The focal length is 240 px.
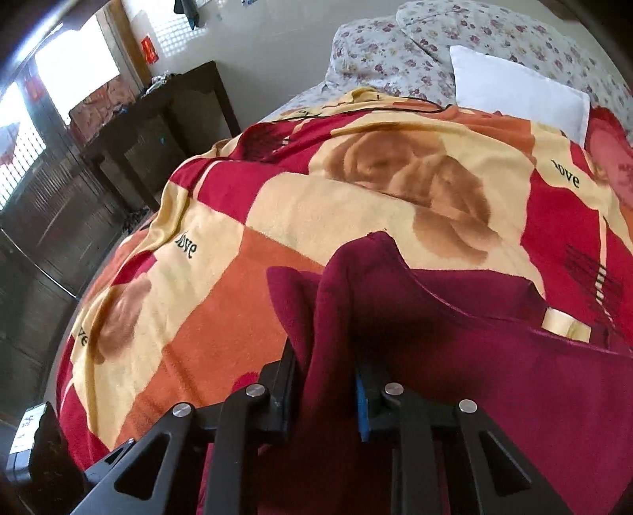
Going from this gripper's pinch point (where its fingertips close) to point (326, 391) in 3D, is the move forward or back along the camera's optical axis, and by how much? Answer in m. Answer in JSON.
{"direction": "back", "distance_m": 0.049}

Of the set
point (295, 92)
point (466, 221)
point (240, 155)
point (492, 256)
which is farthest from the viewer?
point (295, 92)

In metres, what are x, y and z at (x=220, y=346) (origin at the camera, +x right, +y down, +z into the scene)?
(-0.081, 0.054, 0.187)

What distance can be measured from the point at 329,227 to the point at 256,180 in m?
0.102

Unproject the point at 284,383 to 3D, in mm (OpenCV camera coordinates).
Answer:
(-12, 36, 80)

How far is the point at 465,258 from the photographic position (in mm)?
142

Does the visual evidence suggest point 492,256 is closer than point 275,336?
Yes

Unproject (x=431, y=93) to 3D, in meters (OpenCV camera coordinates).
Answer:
(0.294, -0.488, 0.444)

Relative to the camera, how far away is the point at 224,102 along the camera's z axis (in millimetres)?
1203

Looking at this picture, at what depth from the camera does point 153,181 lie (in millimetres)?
1617

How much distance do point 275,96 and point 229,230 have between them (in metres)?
1.303

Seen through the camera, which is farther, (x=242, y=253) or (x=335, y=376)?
(x=242, y=253)

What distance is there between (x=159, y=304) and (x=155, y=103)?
1.376m

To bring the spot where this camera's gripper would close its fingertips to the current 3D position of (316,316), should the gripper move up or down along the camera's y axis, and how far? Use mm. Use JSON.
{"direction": "up", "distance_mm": 23}

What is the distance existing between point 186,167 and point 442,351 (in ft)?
1.244

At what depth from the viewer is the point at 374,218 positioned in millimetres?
170

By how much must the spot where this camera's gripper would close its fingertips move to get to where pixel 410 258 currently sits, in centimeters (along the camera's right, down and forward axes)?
(6.0, -5.2, 2.3)

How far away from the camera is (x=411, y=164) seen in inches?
8.48

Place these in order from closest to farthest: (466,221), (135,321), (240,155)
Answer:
(466,221), (135,321), (240,155)

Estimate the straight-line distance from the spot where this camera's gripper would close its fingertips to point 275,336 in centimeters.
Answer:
6.2

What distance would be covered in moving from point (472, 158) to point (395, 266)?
0.659ft

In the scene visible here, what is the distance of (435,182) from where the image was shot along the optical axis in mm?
209

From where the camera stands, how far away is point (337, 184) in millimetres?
199

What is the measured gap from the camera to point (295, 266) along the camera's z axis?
0.187m

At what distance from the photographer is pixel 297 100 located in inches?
23.79

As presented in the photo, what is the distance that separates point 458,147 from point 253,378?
298mm

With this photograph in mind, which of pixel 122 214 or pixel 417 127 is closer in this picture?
pixel 417 127
